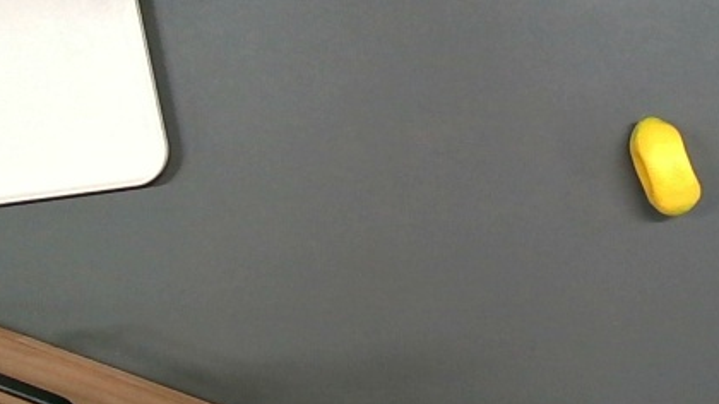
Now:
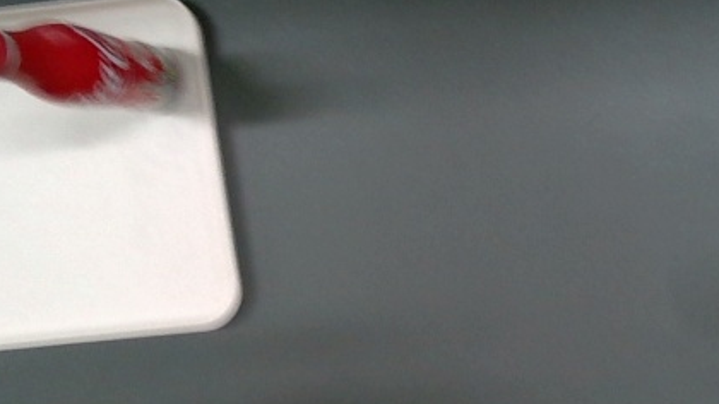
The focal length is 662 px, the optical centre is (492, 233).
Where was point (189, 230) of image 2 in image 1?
[123, 97]
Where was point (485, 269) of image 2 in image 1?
[390, 127]
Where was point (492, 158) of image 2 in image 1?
[393, 22]
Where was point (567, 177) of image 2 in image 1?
[462, 38]
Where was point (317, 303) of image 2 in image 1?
[241, 163]
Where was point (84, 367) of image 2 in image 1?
[37, 226]
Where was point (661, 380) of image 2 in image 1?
[556, 229]
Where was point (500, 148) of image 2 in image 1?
[400, 12]
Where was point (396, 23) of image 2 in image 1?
out of view
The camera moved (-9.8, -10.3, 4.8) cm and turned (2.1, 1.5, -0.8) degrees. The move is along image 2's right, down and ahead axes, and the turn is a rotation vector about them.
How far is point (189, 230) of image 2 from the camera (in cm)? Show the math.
Match in image 1: (123, 97)
Lens distortion: small
With the camera's turn undone = (123, 97) rotated by (-2.1, -1.5, 0.8) degrees = (104, 115)
Shift in y = 115 - 230 = -115 px
Pixels from centre = 115 - 233 = -118 px
Depth = (focal length × move down - pixels from centre × move ahead) / shift = (662 × (-10.3) - (-118) × 4.8) / (-115) = (-6818.6 - (-566.4)) / (-115) = -6252.2 / (-115) = 54.4 cm
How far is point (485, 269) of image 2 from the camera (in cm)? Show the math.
Match in image 1: (390, 127)
Lens distortion: small
With the camera's turn undone = (390, 127) rotated by (-2.1, -1.5, 0.8) degrees = (374, 150)
Shift in y = 150 - 269 = -119 px
Pixels from centre = 150 - 233 = -83 px
Depth = (focal length × move down - pixels from centre × move ahead) / shift = (662 × (-10.3) - (-83) × 4.8) / (-119) = (-6818.6 - (-398.4)) / (-119) = -6420.2 / (-119) = 54.0 cm
